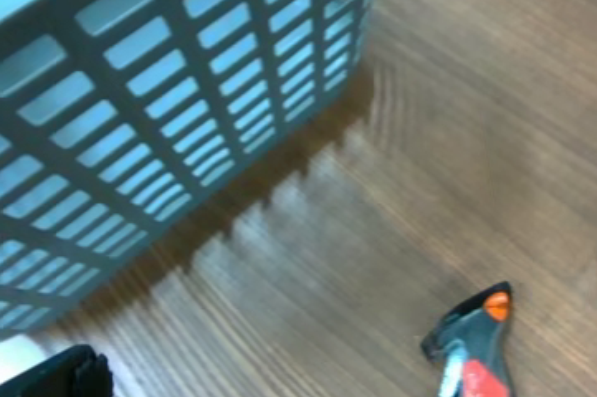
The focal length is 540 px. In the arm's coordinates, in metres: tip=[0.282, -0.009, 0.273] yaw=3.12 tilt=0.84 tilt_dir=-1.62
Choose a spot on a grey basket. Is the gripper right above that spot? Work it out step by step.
Grey basket: at (106, 75)
Spot straight below the gripper: (356, 394)
Offset right in the picture: about -0.101 m
Offset up in the picture: about 0.111 m
Picture right, in the arm's axes = (cos(yaw), sin(yaw)) = (cos(3.12), sin(3.12)) = (-1.000, 0.022)
Picture up, in the arm's axes = (-sin(yaw), cos(yaw)) = (-0.022, -1.000)
Move = offset right * picture right + offset up * picture up = -0.101 * (-1.000, 0.022) + 0.111 * (-0.022, -1.000) = (0.099, -0.113) m
Target = tip + move = (0.282, -0.009) + (0.099, -0.113) = (0.381, -0.122) m
Distance to move = sqrt(0.099^2 + (-0.113)^2) = 0.150 m
Lined up (within 0.02 m)? 0.150 >= 0.02, so no
